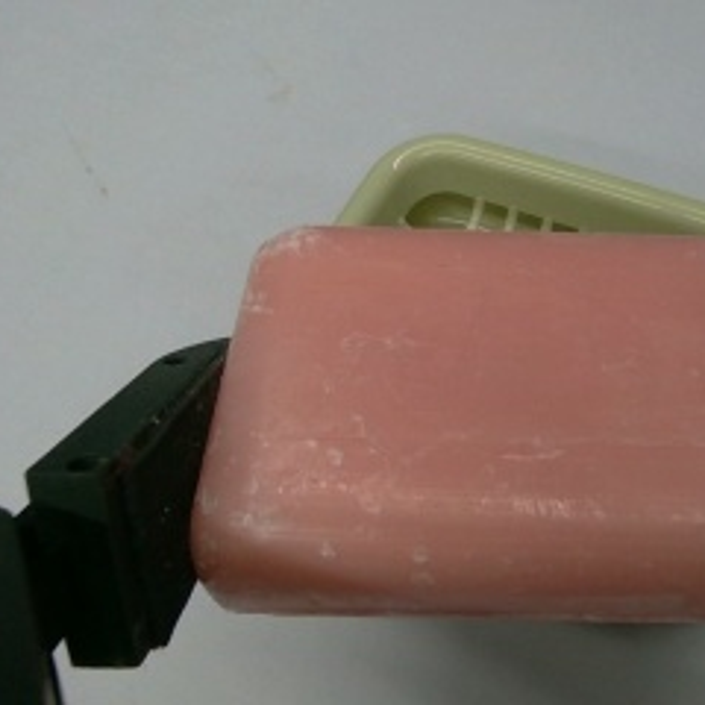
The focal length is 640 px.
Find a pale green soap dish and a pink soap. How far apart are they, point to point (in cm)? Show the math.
Pale green soap dish: at (447, 183), depth ≈ 17.3 cm
Pink soap: at (515, 430), depth ≈ 7.4 cm
Offset in the image plane ≈ 5.5 cm
Depth offset = 17.3 - 7.4 = 9.9 cm
Total distance = √(offset in the image plane² + depth offset²) = √(5.5² + 9.9²) = 11.3 cm
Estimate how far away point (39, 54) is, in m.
0.264
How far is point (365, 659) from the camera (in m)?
0.144
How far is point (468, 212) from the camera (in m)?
0.178
